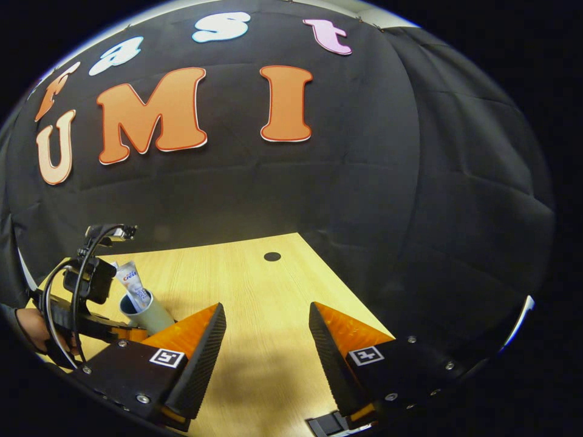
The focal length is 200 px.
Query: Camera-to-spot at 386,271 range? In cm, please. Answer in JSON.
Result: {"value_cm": 75.4}
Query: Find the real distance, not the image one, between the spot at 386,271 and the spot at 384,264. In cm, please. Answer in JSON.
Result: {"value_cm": 4.3}
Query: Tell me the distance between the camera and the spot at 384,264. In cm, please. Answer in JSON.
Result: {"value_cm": 74.9}
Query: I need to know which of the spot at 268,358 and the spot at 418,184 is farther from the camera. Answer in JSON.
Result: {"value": "spot at 418,184"}
